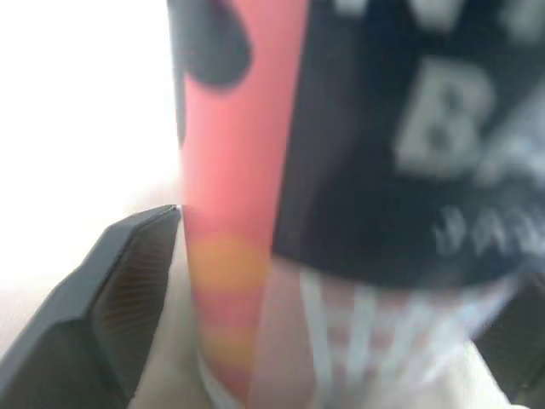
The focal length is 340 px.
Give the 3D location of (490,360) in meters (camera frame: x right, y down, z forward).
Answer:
(0.046, 0.034, 0.069)

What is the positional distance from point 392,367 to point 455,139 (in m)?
0.046

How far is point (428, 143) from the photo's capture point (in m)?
0.062

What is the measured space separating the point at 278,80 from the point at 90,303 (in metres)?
0.051

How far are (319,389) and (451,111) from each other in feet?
0.192

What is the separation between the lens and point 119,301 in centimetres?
6.2

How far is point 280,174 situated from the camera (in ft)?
0.221

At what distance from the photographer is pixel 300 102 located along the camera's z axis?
0.061 metres

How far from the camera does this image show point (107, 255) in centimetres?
6.4

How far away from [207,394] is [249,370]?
1.9cm

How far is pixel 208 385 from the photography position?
8.1 cm

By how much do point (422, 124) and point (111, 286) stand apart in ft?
0.209

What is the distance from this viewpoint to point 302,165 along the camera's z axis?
2.54 inches

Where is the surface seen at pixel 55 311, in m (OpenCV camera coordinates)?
(-0.037, 0.019, 0.056)

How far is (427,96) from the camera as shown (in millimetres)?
59

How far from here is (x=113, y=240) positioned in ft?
0.222

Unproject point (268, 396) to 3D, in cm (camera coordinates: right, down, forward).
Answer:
(-0.1, 4.1, 6.8)

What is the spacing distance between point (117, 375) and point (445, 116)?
0.078 meters
